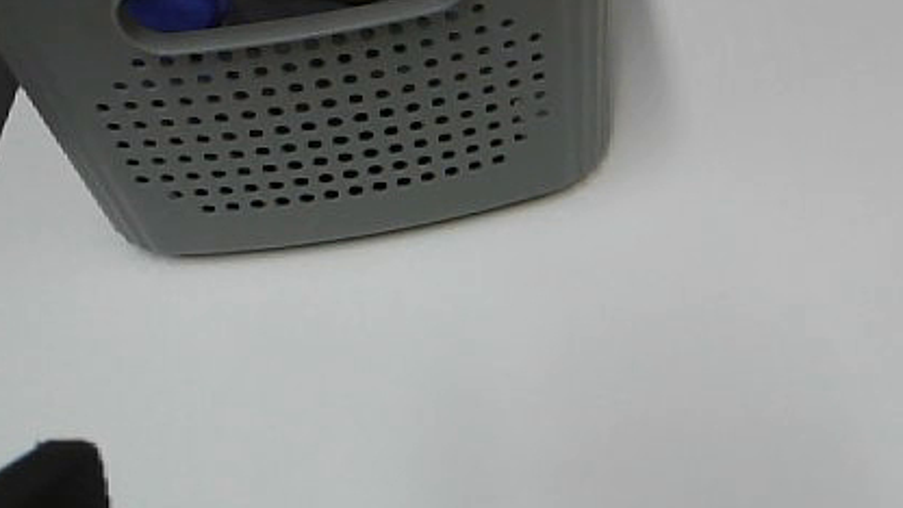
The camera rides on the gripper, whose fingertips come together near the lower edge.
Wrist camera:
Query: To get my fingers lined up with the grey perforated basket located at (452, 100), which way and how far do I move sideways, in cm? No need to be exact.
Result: About 2 cm to the left, I think.
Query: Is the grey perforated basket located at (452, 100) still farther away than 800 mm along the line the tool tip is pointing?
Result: no
